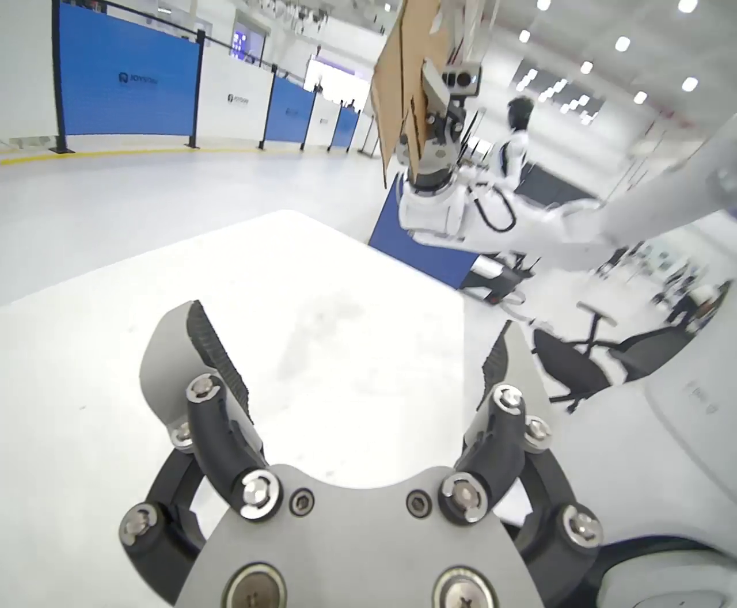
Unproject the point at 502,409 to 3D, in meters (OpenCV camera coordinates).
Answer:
(0.042, 0.028, 0.079)

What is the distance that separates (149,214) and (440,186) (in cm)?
211.9

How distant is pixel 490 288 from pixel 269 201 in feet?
7.528

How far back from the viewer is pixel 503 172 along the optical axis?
2.048m

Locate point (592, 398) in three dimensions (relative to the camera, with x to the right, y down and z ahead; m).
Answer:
(0.314, 0.118, 0.354)

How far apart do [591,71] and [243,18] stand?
20.351 ft

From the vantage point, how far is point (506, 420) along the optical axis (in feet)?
0.250

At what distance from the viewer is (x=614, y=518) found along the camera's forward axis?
0.819ft

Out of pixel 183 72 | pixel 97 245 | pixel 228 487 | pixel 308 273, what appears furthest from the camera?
pixel 183 72

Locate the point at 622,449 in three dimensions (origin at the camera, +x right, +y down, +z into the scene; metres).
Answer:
(0.277, 0.146, 0.268)

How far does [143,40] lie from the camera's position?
7.031 feet

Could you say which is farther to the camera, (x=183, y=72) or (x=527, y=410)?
(x=183, y=72)

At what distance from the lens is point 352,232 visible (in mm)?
2973

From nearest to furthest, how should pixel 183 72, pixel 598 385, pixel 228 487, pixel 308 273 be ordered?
pixel 228 487 → pixel 308 273 → pixel 598 385 → pixel 183 72

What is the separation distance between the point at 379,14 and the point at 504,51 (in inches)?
98.73

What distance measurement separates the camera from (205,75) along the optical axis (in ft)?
9.475

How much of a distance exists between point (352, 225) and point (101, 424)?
305.9 centimetres

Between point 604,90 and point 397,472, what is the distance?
755.0cm

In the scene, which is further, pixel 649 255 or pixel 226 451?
pixel 649 255

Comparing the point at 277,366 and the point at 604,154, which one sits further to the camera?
the point at 604,154

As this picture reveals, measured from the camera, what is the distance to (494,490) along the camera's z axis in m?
0.063

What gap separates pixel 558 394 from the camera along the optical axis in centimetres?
181.5

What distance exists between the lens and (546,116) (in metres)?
5.121
